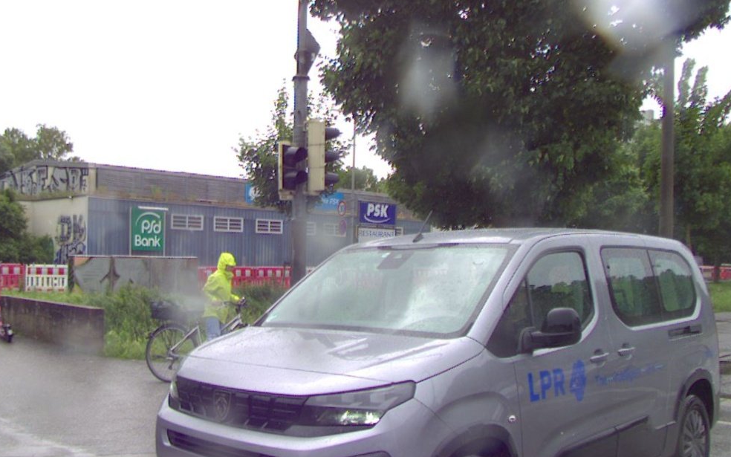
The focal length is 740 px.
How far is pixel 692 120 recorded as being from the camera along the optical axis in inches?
1028

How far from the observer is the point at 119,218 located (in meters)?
35.1

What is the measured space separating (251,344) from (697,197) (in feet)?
78.1

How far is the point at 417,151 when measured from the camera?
15.2m

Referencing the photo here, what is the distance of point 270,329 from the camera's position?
4323mm

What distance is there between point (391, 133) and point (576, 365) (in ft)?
41.7

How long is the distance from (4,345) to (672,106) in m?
20.4

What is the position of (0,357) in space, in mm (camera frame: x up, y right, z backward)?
(-1731, -5088, -9549)

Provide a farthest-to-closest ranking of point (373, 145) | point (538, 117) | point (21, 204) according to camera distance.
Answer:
point (21, 204)
point (373, 145)
point (538, 117)

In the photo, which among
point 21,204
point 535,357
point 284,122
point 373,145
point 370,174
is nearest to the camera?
point 535,357

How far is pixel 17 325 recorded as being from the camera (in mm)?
11619

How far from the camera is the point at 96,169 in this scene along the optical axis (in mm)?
36704

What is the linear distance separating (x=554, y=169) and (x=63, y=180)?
29.0 meters

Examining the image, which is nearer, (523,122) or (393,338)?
(393,338)

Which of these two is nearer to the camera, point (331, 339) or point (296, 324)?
point (331, 339)

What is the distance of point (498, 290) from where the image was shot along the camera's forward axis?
13.3 feet

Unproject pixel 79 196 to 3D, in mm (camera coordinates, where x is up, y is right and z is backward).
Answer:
(1534, -13695, -33855)

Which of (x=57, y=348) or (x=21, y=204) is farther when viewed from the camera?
(x=21, y=204)

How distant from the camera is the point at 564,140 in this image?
1647 cm

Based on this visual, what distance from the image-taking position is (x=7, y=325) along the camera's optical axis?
10778 mm

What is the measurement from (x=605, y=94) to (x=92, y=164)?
92.6ft

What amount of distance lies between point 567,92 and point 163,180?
28236 mm

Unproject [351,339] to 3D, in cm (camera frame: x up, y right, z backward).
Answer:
(-53, -8, -369)
